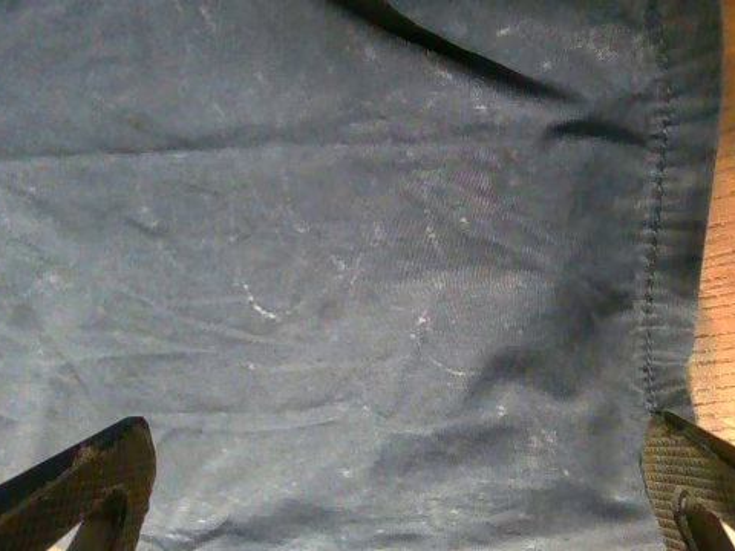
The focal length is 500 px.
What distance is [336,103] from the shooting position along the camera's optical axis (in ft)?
0.481

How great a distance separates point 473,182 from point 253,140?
0.234 feet

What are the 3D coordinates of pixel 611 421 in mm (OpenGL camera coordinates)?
(86, -51, -170)

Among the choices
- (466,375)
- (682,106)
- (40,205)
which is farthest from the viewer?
(40,205)

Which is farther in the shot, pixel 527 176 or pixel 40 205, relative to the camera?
pixel 40 205

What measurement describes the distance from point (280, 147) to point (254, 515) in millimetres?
199

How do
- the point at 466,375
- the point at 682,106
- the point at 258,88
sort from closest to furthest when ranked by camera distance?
the point at 682,106
the point at 258,88
the point at 466,375

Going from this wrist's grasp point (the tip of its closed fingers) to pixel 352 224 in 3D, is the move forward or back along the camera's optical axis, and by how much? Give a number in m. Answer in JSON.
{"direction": "forward", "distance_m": 0.069}

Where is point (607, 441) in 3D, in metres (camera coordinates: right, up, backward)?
(0.087, -0.060, -0.175)

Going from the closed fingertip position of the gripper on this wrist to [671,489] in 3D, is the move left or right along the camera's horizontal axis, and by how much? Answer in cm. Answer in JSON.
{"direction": "right", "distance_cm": 4.7}

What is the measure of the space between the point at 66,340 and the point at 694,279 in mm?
258

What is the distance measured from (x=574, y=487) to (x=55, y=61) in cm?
24.1

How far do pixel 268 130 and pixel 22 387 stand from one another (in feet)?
0.710

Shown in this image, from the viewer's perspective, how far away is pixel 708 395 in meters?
0.154

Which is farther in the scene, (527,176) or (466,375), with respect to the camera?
(466,375)

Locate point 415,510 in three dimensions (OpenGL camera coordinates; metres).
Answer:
(0.022, -0.106, -0.223)

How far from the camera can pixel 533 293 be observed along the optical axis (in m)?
0.156

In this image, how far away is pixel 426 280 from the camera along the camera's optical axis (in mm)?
166

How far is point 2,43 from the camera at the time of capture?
6.75 inches

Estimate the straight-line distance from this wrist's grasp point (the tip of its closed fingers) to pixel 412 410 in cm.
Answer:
10.3

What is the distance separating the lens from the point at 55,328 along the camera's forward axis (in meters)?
0.238

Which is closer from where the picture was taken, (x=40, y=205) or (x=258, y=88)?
(x=258, y=88)

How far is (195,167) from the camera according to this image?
0.565 ft

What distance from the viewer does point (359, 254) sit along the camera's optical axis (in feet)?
0.554

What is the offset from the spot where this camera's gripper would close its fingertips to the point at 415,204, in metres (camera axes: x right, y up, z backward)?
(0.010, 0.057, -0.059)

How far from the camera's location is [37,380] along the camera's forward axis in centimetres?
26.3

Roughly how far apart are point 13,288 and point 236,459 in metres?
0.129
